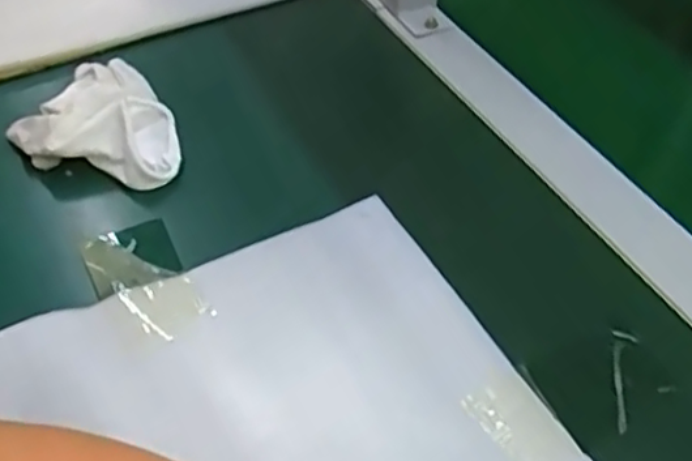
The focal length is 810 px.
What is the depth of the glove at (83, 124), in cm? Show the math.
Opposite edges: (6, 131), (177, 131)
Actual size ~ 12.0 cm
Size in the image = 177 - 6 = 171 px
Distance from the camera = focal length * actual size / size in the image = 810 * 12.0 / 171 = 56.8 cm
